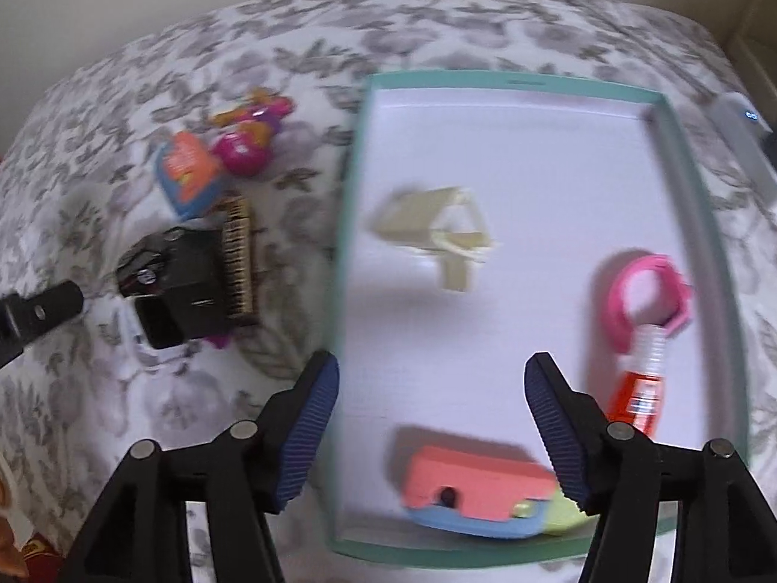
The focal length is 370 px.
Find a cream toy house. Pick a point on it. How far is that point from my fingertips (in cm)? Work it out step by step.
Where the fingertips would meet: at (431, 362), depth ≈ 12.9 cm
Cream toy house: at (439, 221), depth ≈ 15.9 cm
Ahead = object depth - fingertip depth = 15.9 - 12.9 = 3.0 cm
Right of the fingertips ≈ 0.4 cm
Down from the fingertips ≈ -5.3 cm
Straight-line distance = √(ahead² + right² + down²) = √(3.0² + 0.4² + (-5.3)²) = 6.1 cm
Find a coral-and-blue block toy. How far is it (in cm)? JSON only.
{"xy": [475, 492], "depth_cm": 14.4}
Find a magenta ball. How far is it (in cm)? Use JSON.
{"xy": [244, 151], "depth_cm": 22.3}
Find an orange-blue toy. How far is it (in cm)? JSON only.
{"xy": [187, 172], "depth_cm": 19.6}
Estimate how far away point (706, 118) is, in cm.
25.7
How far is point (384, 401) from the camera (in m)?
0.183
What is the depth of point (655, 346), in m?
0.151
